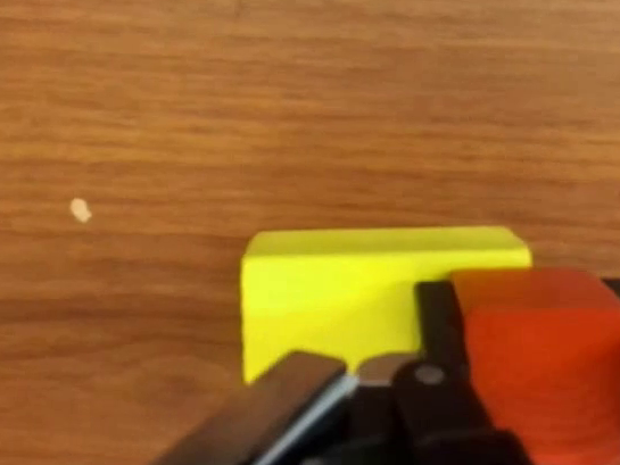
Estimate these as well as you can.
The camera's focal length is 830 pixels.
Operator: How far is it from the flat yellow block near (322, 301) over to the small red-orange cube near (550, 370)?
A: 5cm
B: 3cm
Robot: A
Operator: is the surface at (306, 167) further away than 10cm from cam
A: No
B: Yes
Robot: B
Operator: distance camera the flat yellow block near (322, 301)
A: 11cm
B: 18cm
Robot: B
